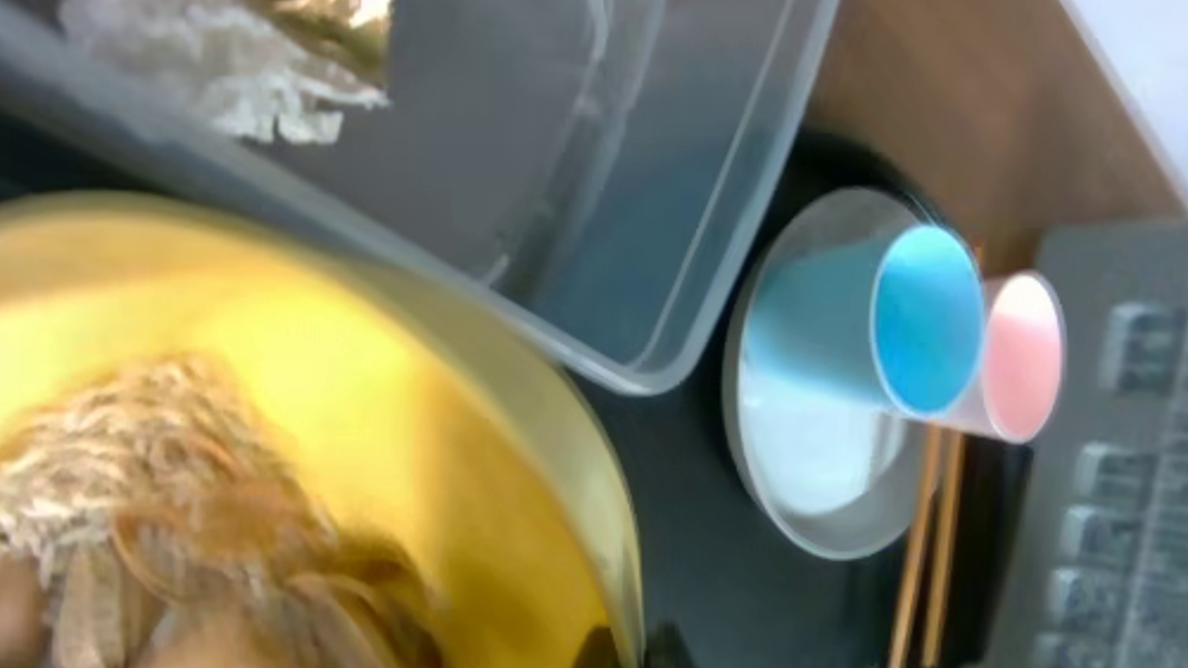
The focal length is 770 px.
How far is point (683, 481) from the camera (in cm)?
35.3
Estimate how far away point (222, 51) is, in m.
0.191
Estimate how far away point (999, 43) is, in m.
0.505
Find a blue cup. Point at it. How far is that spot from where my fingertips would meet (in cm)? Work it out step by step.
Where the fingertips would meet: pixel (636, 665), depth ~ 9.5 cm
Blue cup: pixel (866, 319), depth ~ 29.7 cm
Ahead = object depth - fingertip depth = 29.7 - 9.5 = 20.2 cm
Right of the fingertips ~ 8.6 cm
Down from the fingertips ~ -6.1 cm
Distance = sqrt(ahead**2 + right**2 + down**2) = sqrt(20.2**2 + 8.6**2 + (-6.1)**2) = 22.8 cm
